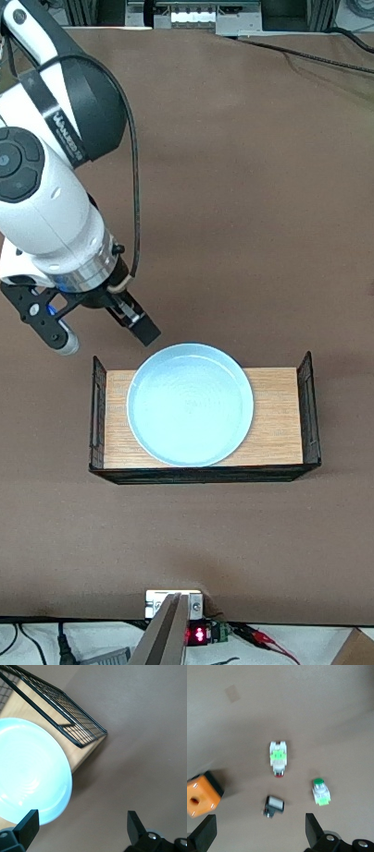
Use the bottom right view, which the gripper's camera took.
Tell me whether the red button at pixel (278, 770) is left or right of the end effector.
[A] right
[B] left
[A] right
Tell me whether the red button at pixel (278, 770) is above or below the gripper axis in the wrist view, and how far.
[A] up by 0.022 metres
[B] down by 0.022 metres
[A] up by 0.022 metres
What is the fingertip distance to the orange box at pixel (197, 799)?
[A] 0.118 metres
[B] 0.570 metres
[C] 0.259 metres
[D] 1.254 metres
[C] 0.259 metres
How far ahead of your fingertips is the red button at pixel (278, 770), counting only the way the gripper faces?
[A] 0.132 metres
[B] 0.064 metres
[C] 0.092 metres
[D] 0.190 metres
[D] 0.190 metres
